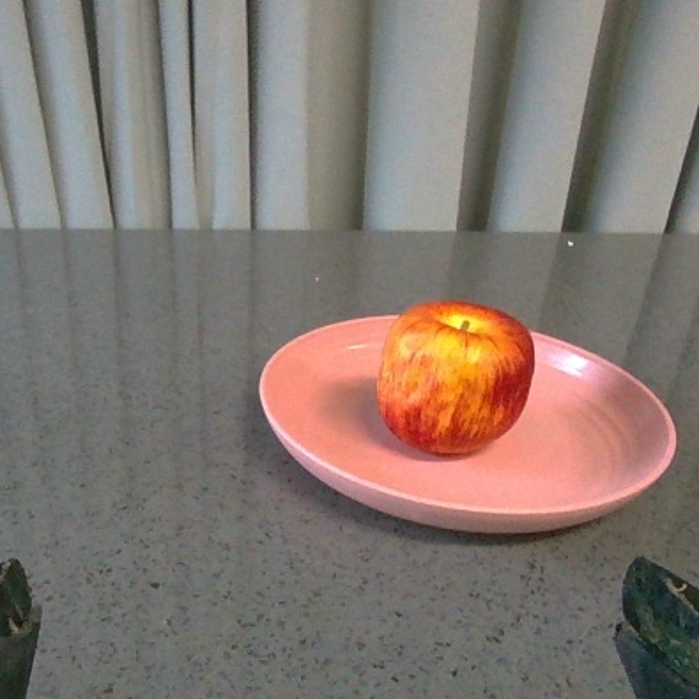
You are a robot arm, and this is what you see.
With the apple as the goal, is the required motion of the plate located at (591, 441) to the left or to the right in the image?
Left
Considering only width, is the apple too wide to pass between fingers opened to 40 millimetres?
Yes
